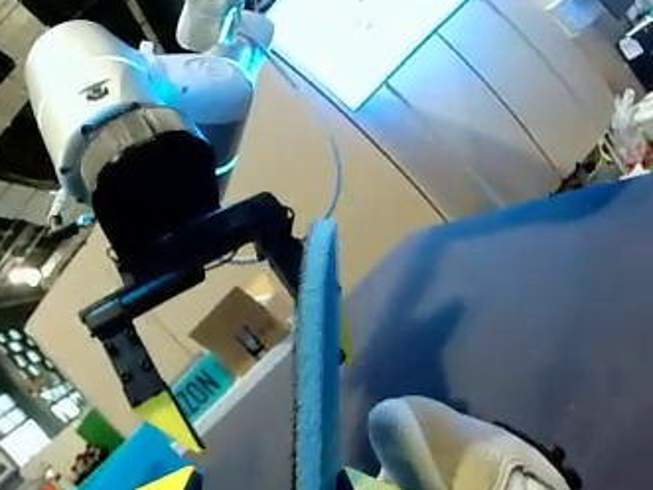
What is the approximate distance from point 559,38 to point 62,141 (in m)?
2.918

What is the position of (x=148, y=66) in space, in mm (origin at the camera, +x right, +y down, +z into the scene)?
(-147, -162, 318)

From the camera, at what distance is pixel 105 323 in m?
0.198

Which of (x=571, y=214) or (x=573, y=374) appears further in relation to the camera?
(x=571, y=214)

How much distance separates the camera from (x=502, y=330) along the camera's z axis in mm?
335

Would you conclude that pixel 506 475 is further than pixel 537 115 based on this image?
No

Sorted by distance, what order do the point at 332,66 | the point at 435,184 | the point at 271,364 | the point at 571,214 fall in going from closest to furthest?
the point at 571,214 < the point at 271,364 < the point at 332,66 < the point at 435,184

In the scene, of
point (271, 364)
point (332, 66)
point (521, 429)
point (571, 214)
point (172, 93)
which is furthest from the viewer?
point (332, 66)

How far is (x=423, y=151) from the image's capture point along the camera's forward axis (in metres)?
2.170

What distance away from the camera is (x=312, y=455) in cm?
8.6

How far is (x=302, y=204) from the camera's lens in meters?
2.172

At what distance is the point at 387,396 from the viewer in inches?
15.68

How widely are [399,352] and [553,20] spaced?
2771 millimetres

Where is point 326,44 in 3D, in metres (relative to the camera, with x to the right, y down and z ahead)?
(0.027, -0.980, 1.873)

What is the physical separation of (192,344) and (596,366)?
2.351 meters

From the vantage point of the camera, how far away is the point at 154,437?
23.42 inches

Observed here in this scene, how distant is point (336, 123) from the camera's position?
6.935 ft

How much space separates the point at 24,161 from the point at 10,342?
361.8 cm

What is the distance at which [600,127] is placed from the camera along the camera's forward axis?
2263 mm

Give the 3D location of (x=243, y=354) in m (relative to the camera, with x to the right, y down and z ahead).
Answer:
(-0.312, 0.413, 1.520)

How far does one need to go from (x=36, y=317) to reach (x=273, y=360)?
1804 millimetres

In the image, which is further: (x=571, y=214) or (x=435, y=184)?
(x=435, y=184)

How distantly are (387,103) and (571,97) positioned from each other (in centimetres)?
126.1
